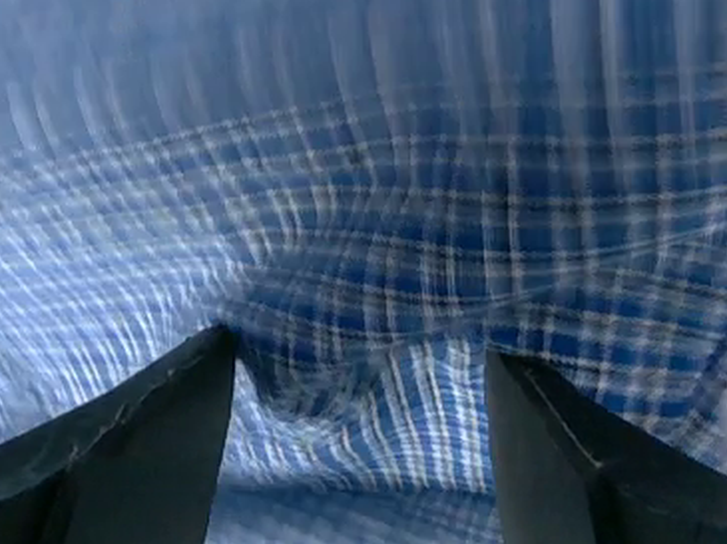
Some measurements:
Query: how far r the fingers from the shirt located at 389,72
Measure in cm. Roughly is fine.
Result: 6 cm
